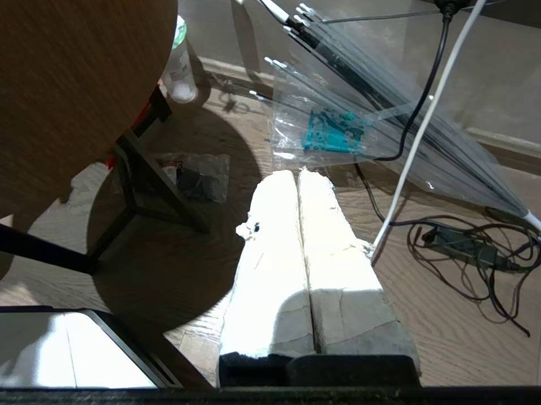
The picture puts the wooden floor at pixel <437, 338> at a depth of 64 cm.
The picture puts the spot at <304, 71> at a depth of 56 cm.
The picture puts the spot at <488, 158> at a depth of 60 cm.
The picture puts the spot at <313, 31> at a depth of 51 cm.
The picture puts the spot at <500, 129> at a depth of 66 cm.
